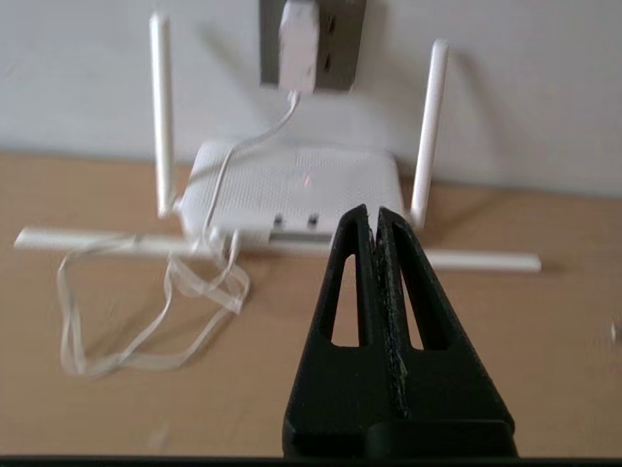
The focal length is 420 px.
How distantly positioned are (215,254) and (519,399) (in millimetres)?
290

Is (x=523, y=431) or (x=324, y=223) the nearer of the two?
(x=523, y=431)

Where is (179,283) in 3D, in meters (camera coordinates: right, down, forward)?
(-0.118, 0.045, 0.390)

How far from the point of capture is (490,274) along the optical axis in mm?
409

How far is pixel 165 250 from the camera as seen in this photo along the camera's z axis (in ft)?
1.333

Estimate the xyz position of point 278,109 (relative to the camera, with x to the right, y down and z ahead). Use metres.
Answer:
(-0.032, -0.128, 0.442)

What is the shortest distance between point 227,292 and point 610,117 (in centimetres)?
43.1

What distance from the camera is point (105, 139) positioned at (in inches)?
18.95

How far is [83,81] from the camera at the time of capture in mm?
436

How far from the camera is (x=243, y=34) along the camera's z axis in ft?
1.287

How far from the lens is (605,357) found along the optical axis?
344mm

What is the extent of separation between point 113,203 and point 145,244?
86mm

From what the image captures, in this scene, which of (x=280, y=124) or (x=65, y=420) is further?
(x=280, y=124)

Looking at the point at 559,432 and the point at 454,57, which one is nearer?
the point at 559,432

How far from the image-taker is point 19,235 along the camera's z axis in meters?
0.424

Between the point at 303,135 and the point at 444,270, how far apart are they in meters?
0.207

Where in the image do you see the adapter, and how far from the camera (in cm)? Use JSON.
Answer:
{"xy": [299, 43], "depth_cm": 35.7}

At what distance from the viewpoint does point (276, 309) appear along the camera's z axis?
37.4 centimetres
